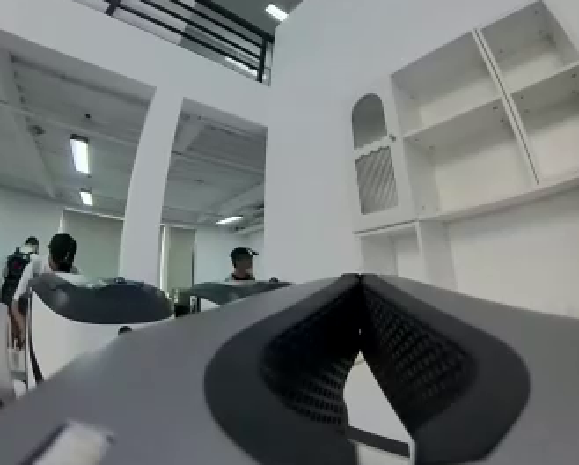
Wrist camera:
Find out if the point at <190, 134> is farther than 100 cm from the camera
yes
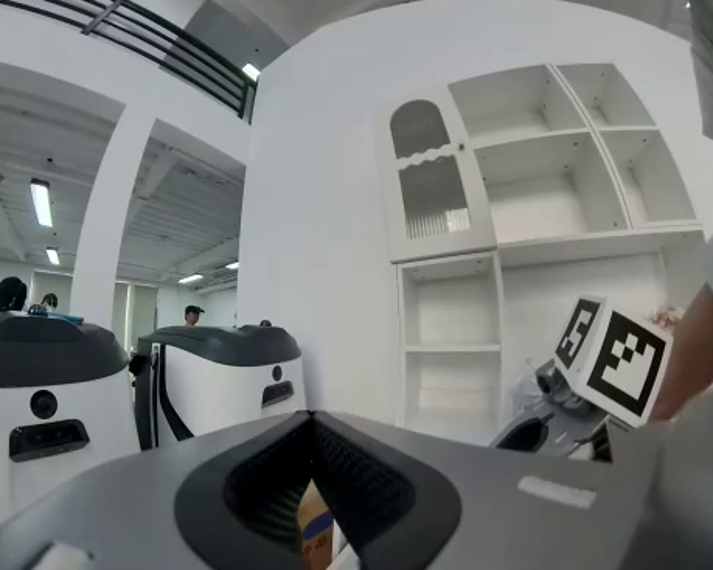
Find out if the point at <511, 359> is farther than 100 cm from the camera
no
